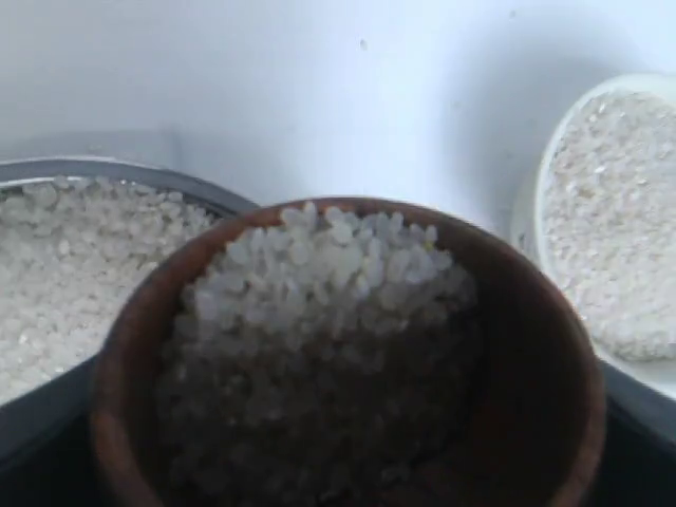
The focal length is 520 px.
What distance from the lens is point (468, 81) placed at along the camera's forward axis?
25.3 cm

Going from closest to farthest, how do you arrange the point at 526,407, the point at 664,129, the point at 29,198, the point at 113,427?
the point at 113,427
the point at 526,407
the point at 29,198
the point at 664,129

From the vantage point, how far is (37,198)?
0.168m

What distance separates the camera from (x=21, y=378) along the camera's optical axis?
160 mm

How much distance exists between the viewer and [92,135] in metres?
0.205

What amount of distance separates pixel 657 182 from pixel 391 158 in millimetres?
108

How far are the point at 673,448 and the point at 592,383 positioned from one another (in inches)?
0.48

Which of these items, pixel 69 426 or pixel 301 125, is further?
pixel 301 125

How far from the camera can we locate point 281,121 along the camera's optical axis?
0.742ft

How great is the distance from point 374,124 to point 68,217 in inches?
5.20

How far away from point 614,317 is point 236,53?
18.6 centimetres

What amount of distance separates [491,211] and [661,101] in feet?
0.267

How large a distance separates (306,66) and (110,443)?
0.638ft

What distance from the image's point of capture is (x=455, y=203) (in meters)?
0.244

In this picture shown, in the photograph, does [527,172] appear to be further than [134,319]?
Yes

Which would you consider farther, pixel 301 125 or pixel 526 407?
pixel 301 125

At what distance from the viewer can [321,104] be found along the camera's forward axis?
232 mm

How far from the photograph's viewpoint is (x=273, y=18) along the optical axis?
0.754 ft

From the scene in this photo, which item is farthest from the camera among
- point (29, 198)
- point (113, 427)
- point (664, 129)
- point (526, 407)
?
point (664, 129)

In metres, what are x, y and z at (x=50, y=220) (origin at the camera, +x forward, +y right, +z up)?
(0.167, -0.091, 0.004)

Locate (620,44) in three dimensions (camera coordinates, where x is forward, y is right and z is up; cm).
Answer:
(27.9, 15.1, 10.0)

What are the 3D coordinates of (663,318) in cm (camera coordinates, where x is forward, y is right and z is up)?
(20.5, 12.8, -3.4)

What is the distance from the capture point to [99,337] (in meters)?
0.166
